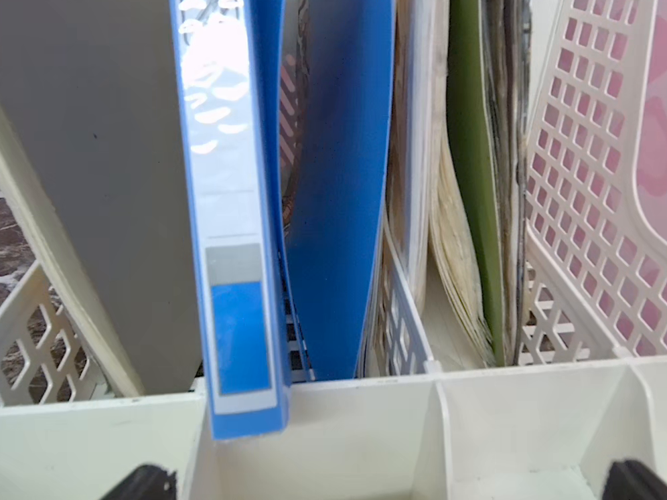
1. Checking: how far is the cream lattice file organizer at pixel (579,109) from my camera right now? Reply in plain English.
32.0 cm.
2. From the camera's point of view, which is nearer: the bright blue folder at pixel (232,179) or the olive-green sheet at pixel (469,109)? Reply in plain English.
It's the bright blue folder.
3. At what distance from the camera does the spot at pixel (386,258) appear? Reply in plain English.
The depth is 22.0 cm.
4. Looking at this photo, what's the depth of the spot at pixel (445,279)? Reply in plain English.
Roughly 23.5 cm from the viewpoint.
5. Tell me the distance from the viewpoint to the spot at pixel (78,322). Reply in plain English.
Its depth is about 20.5 cm.
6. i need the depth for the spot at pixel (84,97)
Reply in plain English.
I'd say 19.2 cm.
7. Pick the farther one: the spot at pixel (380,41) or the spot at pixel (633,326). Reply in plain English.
The spot at pixel (633,326) is further away.
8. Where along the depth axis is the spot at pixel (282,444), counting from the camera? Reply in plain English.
Roughly 16.9 cm from the viewpoint.
